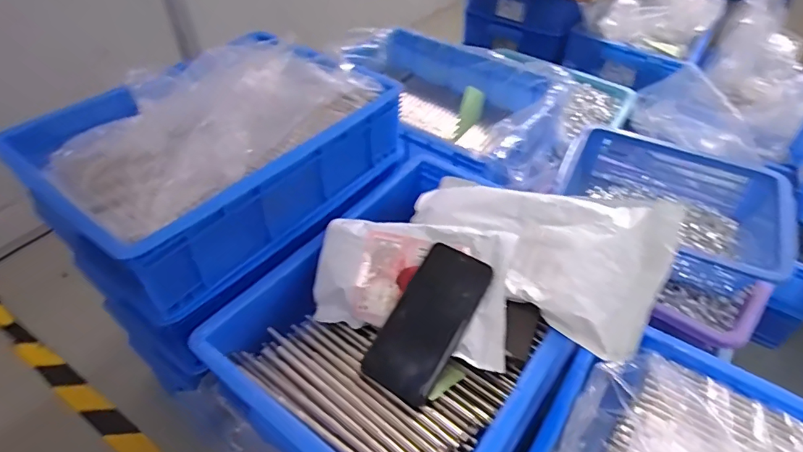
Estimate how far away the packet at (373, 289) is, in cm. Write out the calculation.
Edge pixels: (314, 279), (506, 302)
Actual size across the line of sight ~ 21.0 cm
Size in the image = sqrt((506 - 314)**2 + (302 - 279)**2) = 193 px
Focal length ~ 480 px
Distance from the camera = focal length * actual size / size in the image = 480 * 21.0 / 193 = 52.2 cm
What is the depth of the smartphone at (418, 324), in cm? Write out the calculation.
Edge pixels: (466, 253), (388, 390)
Actual size across the line of sight ~ 16.4 cm
Size in the image = sqrt((466 - 388)**2 + (390 - 253)**2) = 158 px
Distance from the camera = focal length * actual size / size in the image = 480 * 16.4 / 158 = 49.8 cm
